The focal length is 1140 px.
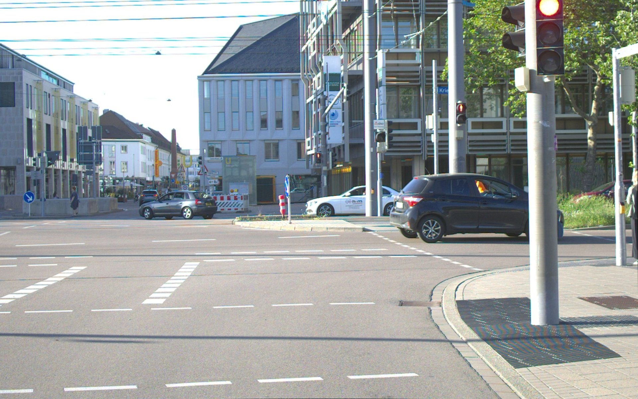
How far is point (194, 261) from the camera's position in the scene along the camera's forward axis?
66.8 ft

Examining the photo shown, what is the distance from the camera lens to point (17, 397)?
25.9 ft

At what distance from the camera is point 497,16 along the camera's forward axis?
192 feet

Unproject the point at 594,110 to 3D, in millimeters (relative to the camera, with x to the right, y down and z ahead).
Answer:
(16560, -5038, 67865)

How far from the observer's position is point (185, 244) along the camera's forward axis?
81.7ft

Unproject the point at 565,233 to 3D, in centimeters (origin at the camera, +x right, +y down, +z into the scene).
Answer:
(599, 92, 2747)

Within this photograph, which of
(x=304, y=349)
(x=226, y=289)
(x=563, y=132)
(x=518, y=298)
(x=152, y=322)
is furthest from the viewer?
(x=563, y=132)

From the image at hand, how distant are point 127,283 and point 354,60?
5157cm

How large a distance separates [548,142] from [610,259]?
47513 mm

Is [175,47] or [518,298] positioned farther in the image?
[175,47]

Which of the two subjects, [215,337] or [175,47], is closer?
[215,337]

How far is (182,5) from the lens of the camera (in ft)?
112

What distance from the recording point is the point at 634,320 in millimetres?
11520

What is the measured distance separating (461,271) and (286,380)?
999cm

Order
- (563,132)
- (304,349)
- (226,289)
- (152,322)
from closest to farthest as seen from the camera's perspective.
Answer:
(304,349)
(152,322)
(226,289)
(563,132)

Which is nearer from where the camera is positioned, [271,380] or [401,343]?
[271,380]

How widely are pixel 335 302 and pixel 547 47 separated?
155ft

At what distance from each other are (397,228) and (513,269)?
5997mm

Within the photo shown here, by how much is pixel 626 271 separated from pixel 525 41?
142 feet

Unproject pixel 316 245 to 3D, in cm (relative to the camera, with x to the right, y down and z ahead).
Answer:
(0, 107, 2445)

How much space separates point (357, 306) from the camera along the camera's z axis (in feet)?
44.0

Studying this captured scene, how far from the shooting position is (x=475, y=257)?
21.2 meters

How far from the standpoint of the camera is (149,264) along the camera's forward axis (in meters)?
19.6
